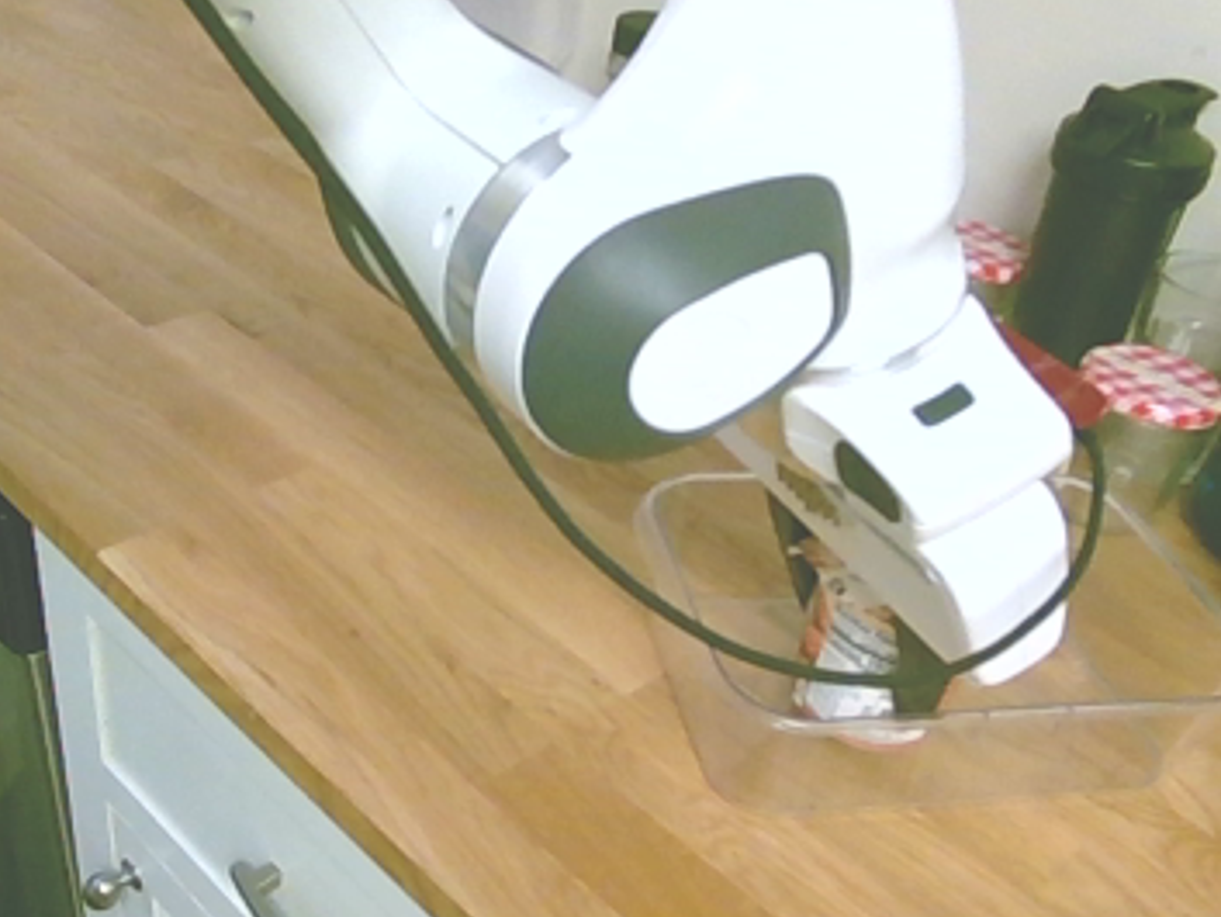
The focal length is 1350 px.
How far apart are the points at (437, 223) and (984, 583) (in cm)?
21.6
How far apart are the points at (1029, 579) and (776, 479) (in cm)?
13.4
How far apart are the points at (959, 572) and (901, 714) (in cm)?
15.9
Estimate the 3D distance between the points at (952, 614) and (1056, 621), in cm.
4.2
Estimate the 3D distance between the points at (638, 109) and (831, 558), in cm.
29.2
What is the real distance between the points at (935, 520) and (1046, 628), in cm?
7.5
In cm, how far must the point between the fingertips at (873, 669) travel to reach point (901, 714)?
4.0
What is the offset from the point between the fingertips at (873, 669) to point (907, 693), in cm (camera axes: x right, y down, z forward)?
-0.1, 0.5, -5.6
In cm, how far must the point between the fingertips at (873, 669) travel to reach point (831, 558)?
5.7
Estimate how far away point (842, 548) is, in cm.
54.1
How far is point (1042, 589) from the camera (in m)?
0.463
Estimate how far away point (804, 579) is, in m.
0.622
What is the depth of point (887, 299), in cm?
43.3
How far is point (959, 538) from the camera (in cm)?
45.0
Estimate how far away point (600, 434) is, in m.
0.396
